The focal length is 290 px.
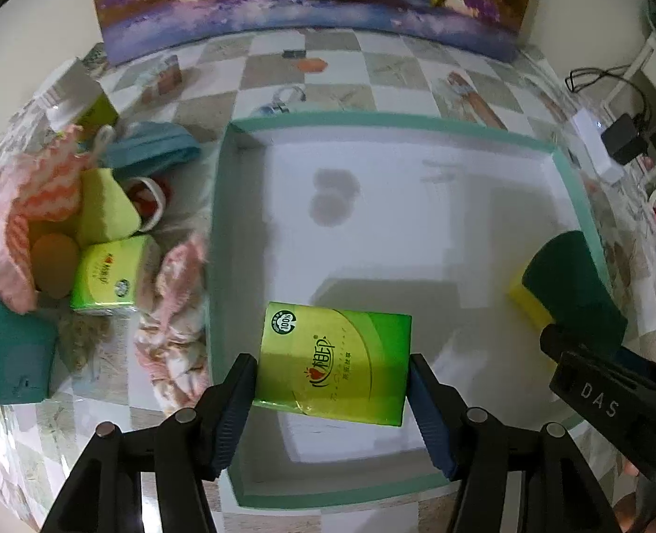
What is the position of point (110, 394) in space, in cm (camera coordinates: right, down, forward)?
(-14.8, 8.3, 13.8)

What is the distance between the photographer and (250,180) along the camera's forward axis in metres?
0.18

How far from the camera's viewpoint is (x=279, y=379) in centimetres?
10.3

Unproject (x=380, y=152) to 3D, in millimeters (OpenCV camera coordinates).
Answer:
(39, -85, 198)

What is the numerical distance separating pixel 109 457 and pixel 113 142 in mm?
181

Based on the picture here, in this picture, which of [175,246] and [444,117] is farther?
[444,117]

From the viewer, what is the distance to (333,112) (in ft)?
0.57

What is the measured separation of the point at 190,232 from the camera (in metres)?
0.18

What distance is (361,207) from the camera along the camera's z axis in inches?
7.20

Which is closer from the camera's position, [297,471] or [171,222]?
[297,471]

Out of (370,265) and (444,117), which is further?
(444,117)

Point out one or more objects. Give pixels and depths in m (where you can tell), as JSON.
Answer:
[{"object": "yellow sponge", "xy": [104, 205], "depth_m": 0.140}, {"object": "green tissue pack", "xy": [335, 358], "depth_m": 0.104}, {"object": "teal cloth", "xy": [151, 148], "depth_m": 0.157}, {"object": "flower painting", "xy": [310, 0]}]

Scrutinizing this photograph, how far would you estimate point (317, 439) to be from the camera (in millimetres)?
138

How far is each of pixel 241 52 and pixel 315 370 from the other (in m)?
0.33

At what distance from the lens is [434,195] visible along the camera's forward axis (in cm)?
19.0

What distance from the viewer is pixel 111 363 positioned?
0.14m

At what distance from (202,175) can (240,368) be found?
0.15 meters

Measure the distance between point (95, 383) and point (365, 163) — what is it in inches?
9.80
